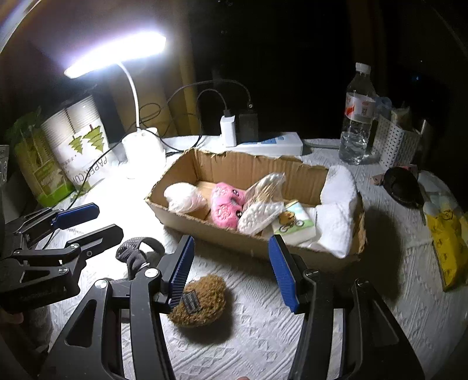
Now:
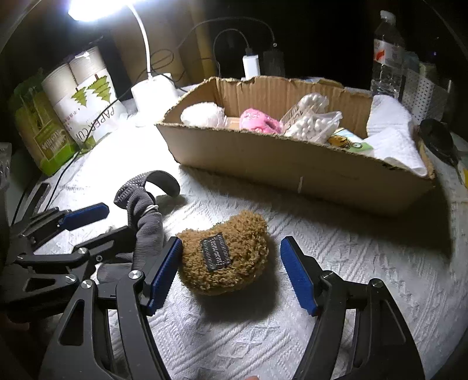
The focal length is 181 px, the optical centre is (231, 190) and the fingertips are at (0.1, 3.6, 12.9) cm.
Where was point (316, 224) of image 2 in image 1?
[264, 280]
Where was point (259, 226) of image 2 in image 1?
[220, 286]
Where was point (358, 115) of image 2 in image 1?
[314, 185]
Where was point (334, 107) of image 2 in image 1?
[292, 180]
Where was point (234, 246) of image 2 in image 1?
[203, 300]
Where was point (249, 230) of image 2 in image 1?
[212, 289]
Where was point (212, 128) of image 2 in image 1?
[186, 215]
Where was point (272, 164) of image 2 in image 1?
[230, 240]
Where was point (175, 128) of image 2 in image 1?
[159, 209]
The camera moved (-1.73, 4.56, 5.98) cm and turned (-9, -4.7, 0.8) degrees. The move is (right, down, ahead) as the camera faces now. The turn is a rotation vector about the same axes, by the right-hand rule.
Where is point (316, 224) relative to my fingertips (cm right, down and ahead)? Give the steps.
Match in image 1: (264, 280)
Lens distortion: too large to triangulate
Estimated depth ≈ 14.1 cm
Right of the camera ≈ 7.3 cm
Down from the camera ≈ 2.9 cm
Offset = (right, down, depth) − fingertips = (7.3, 2.9, 14.1) − (0.1, 3.6, 12.9) = (7.2, -0.7, 1.2) cm
Between the fingers? no
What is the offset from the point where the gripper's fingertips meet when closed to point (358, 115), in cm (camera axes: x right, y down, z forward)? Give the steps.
Match in image 1: (314, 185)
Lens distortion: too large to triangulate
Estimated depth ≈ 16.8 cm
Right of the camera ≈ 15.7 cm
Down from the camera ≈ -9.3 cm
Offset = (right, down, depth) − fingertips = (15.7, -9.3, 16.8) − (0.1, 3.6, 12.9) = (15.6, -12.9, 3.9) cm
Between the fingers? no
